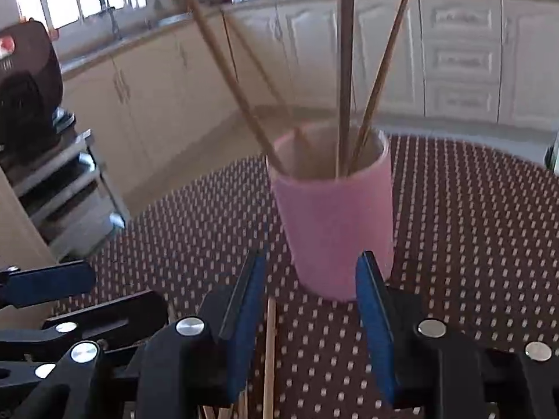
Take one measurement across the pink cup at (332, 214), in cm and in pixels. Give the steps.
Physical span ≈ 13.2 cm
Edges: (325, 122), (340, 301)
Apparent span = √((340 − 325)² + (301 − 122)²) = 180 px
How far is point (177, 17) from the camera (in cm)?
218.0
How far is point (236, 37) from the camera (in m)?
2.091
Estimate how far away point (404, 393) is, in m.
0.063
